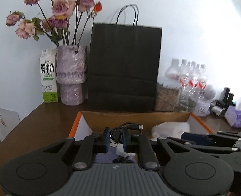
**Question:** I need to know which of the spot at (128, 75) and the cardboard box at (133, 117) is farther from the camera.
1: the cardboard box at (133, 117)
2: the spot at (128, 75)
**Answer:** 2

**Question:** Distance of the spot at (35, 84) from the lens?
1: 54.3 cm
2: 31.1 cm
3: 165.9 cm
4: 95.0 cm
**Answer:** 1

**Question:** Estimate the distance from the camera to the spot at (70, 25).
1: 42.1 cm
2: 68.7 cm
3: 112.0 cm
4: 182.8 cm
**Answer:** 1

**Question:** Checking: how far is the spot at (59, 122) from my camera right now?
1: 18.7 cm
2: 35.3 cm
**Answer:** 2

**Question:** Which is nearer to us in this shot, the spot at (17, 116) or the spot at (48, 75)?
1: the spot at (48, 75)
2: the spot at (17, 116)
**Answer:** 1

